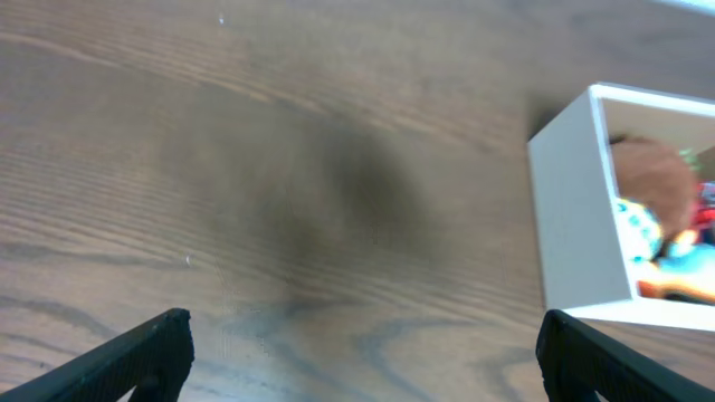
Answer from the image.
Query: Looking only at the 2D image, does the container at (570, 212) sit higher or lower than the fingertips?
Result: The container at (570, 212) is higher in the 2D image.
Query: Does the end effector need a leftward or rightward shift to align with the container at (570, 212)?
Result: Right, as far as I can tell.
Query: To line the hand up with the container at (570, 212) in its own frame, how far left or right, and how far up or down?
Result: It's 18.1cm right and 7.4cm down in the gripper's frame.
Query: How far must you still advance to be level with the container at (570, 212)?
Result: Something like 20.6cm.
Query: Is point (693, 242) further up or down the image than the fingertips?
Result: In the image, point (693, 242) appears further up.
